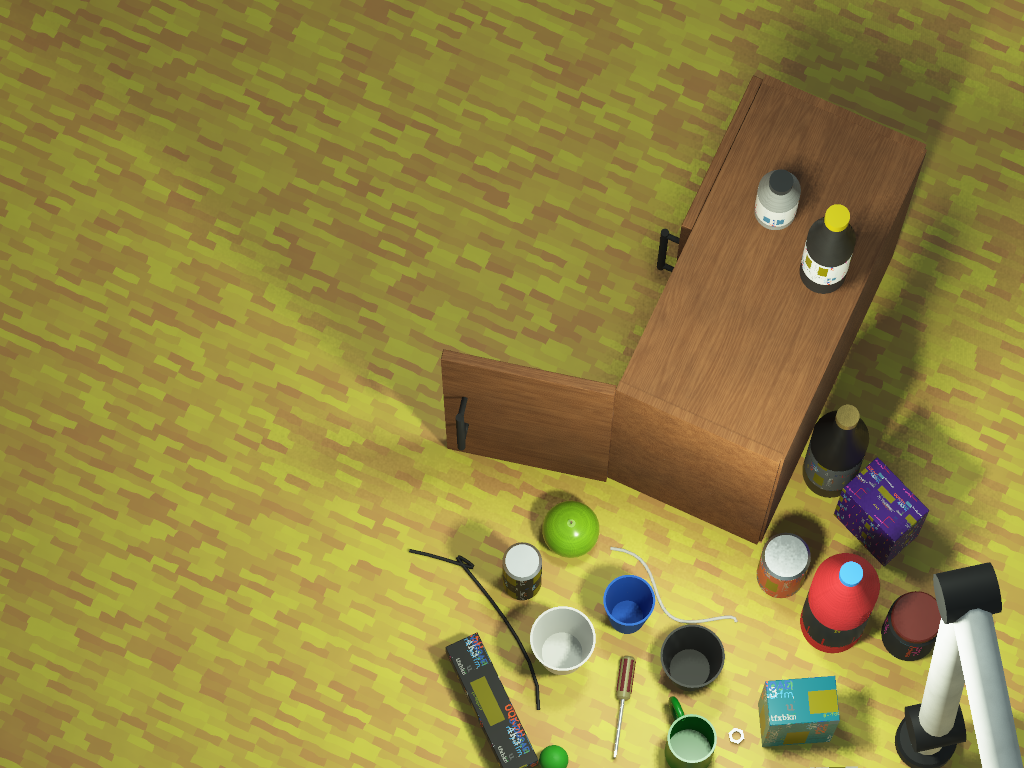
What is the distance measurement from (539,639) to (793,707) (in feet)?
1.226

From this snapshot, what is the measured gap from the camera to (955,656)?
4.674m

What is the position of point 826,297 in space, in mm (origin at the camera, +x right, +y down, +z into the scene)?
(400, -110, 4823)

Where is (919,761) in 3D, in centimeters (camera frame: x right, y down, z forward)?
(54.8, 50.7, 509.9)

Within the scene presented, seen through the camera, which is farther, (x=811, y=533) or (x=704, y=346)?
(x=811, y=533)

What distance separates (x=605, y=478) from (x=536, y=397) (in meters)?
0.366

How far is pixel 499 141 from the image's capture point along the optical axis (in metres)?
5.367

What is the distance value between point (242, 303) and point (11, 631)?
559mm

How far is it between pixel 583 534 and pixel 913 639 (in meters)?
0.468

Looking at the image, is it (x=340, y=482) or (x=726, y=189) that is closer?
(x=726, y=189)

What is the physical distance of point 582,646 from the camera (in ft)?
16.948

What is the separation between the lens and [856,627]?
502.5cm

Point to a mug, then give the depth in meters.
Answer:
[689,739], 5.138 meters

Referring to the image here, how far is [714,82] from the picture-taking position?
5.390m

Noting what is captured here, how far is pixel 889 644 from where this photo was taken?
5.131m

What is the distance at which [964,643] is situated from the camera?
177.50 inches

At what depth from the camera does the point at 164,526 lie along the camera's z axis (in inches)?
205.57
